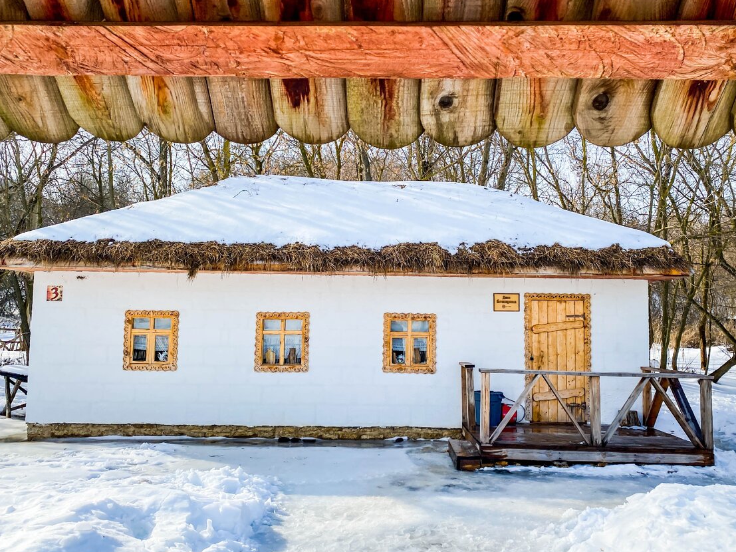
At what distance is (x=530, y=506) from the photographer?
5.72 meters

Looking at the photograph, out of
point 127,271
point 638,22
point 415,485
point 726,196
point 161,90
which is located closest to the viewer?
point 638,22

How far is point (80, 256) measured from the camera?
832cm

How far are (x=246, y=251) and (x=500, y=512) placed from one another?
517 cm

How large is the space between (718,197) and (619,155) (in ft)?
12.3

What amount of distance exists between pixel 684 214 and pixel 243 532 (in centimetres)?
1654

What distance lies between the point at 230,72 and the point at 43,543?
3579 millimetres

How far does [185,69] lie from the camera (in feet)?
5.32

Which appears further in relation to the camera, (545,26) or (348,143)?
(348,143)

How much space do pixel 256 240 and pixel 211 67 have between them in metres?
7.32

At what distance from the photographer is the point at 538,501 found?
5891 millimetres

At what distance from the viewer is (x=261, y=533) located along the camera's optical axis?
4883 mm

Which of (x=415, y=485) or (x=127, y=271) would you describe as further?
(x=127, y=271)

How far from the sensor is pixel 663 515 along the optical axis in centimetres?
441

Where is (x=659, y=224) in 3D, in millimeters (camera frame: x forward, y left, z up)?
(17129, -9095, 1607)

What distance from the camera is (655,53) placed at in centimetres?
155

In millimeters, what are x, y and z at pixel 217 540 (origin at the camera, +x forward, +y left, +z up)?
(4502, 1260, -2207)

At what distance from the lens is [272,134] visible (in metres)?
1.88

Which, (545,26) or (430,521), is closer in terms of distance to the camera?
(545,26)

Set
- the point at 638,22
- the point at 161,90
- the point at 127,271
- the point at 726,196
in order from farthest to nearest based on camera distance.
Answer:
the point at 726,196
the point at 127,271
the point at 161,90
the point at 638,22

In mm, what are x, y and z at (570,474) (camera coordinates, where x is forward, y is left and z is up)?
(6980, -2592, -2547)

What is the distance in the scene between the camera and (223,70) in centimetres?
161

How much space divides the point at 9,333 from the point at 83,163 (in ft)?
53.3
